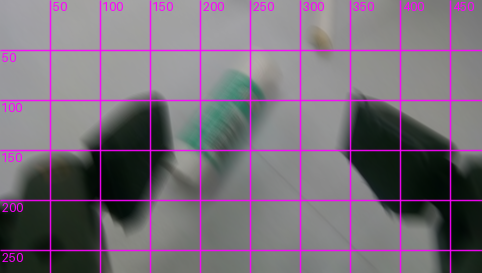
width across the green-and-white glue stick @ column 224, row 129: 2.2 cm
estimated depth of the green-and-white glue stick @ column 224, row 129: 13.8 cm
